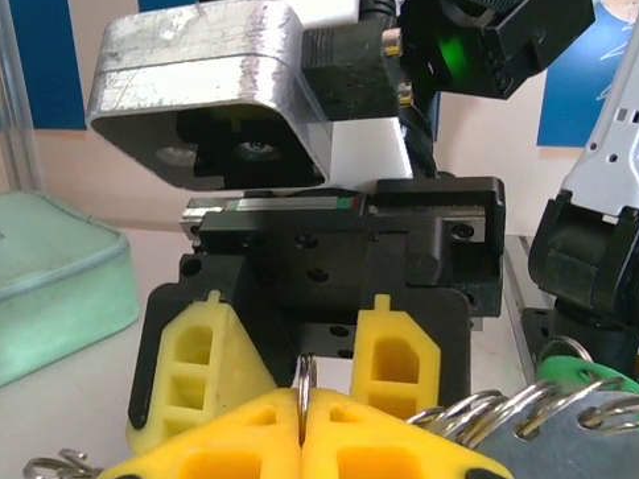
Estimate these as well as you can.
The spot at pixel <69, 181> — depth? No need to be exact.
It's 0.82 m away.
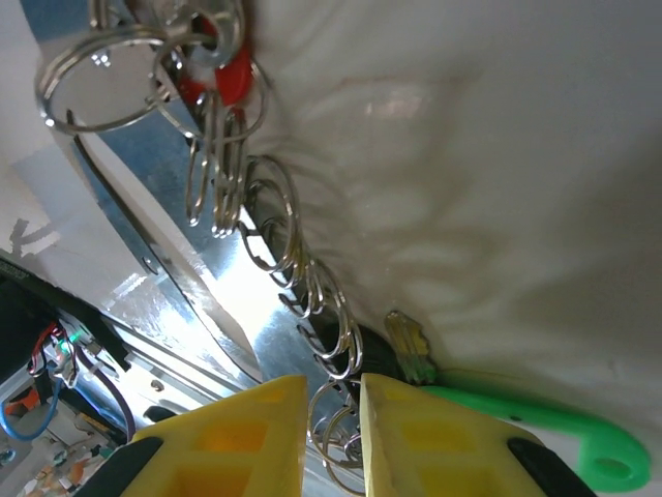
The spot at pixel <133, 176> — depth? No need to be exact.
It's 0.11 m away.
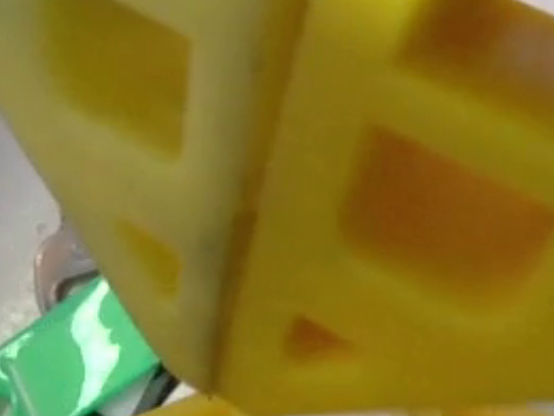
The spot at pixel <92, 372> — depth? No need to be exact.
It's 0.17 m away.
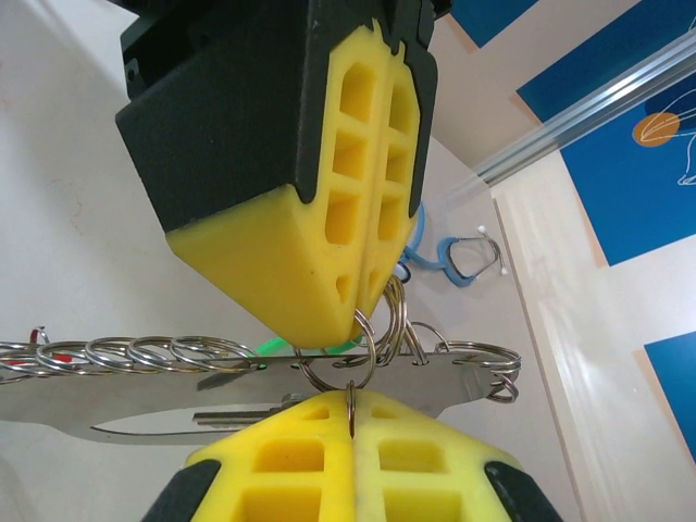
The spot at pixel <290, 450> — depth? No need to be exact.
It's 0.07 m away.
